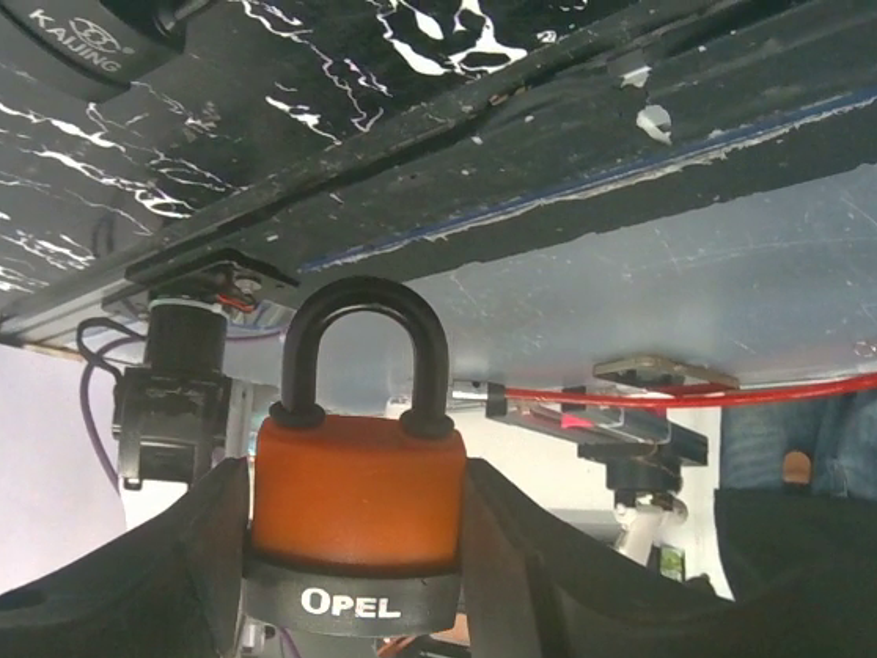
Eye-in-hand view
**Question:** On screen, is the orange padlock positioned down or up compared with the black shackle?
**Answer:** down

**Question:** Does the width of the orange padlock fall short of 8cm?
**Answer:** yes

